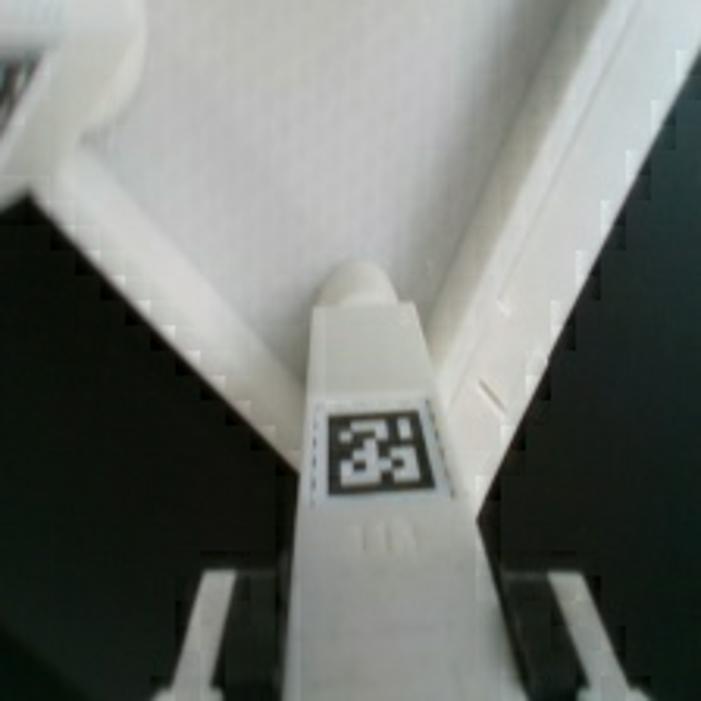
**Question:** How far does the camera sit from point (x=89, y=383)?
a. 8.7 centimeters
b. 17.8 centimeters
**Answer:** b

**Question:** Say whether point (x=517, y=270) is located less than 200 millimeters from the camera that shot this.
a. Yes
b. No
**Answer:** a

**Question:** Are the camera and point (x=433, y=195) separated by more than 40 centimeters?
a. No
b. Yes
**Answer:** a

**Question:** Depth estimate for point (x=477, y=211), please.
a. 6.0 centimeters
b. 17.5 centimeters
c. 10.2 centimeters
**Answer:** b

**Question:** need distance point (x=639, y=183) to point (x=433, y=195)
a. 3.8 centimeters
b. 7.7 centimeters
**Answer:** b

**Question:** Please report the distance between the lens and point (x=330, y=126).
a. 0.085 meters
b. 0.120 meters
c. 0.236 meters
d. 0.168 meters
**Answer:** d

